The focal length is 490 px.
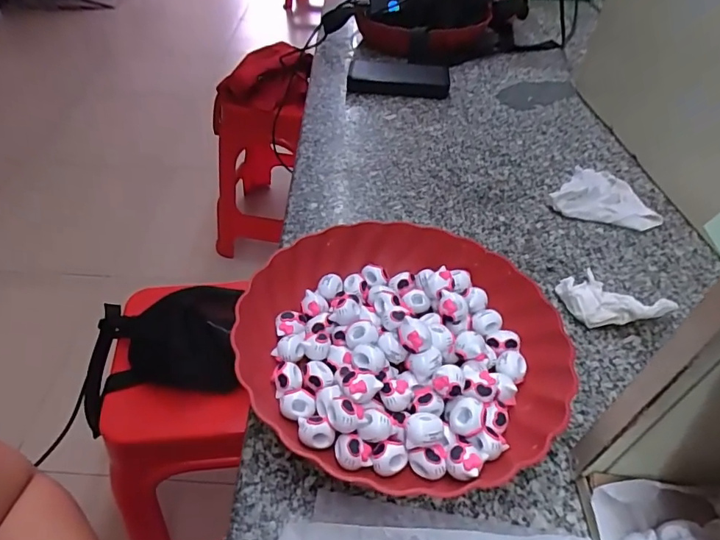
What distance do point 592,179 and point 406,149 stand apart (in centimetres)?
23.4

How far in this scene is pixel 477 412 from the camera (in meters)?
0.327

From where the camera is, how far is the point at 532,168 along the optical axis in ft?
2.182

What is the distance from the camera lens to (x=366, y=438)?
0.328m

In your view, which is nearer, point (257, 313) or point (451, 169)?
point (257, 313)

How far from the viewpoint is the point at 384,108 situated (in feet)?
2.569

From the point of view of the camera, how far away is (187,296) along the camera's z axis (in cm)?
66.5

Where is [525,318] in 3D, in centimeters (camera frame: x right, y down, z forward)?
(13.5, 4.0, 41.5)

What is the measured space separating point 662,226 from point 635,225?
29 mm

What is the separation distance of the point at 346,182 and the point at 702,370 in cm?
43.4

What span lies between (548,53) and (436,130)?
0.458 m

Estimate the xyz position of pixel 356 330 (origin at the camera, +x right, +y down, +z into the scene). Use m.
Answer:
(-0.004, 0.047, 0.376)

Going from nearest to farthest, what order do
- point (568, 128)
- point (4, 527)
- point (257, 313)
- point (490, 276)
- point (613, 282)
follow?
point (4, 527)
point (257, 313)
point (490, 276)
point (613, 282)
point (568, 128)

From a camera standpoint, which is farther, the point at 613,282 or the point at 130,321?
the point at 130,321

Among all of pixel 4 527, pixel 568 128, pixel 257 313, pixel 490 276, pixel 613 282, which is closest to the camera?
pixel 4 527

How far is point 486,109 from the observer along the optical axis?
807 millimetres

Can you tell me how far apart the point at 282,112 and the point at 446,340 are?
1.111 m

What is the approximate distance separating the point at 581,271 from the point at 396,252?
195mm

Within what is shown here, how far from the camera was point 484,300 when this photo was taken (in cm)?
43.3

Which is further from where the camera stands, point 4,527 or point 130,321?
point 130,321

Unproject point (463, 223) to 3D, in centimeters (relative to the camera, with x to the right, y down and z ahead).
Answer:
(11.5, -5.2, 56.2)

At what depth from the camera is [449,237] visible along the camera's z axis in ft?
1.506

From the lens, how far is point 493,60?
0.976 meters
